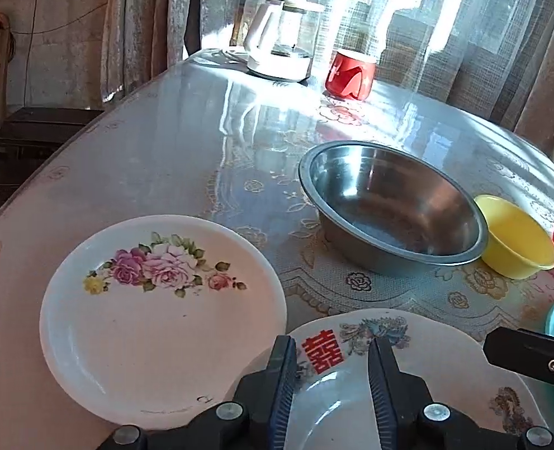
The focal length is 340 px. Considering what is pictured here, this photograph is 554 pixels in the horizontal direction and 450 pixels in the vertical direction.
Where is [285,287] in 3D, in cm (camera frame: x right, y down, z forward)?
(0.6, 4.6, 25.1)

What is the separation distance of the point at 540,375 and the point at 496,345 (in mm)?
29

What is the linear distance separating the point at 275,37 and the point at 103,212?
18.90 inches

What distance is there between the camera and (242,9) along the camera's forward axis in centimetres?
97.4

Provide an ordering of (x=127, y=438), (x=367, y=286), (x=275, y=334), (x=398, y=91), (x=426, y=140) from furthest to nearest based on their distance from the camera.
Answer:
(x=398, y=91)
(x=426, y=140)
(x=367, y=286)
(x=275, y=334)
(x=127, y=438)

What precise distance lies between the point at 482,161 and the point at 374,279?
17.17 inches

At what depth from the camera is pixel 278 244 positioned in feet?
0.937

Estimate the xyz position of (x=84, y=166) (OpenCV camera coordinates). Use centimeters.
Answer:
(-21.5, -6.8, 33.4)

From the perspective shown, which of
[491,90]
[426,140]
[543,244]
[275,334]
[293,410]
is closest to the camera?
[293,410]

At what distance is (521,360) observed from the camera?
0.115m

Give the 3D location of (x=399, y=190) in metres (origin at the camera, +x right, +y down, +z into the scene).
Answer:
(0.127, -0.037, 0.342)

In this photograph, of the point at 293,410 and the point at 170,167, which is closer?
the point at 293,410

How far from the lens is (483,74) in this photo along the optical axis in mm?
966

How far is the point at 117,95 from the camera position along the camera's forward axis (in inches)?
46.23

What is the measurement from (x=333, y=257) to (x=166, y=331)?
14.8cm

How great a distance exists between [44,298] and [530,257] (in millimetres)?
454

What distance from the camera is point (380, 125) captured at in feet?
1.811

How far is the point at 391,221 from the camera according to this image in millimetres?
336

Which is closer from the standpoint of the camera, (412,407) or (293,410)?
(412,407)

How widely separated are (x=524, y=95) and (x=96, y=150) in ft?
4.022

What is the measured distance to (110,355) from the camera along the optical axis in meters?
0.185

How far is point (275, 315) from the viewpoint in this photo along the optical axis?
0.654 ft
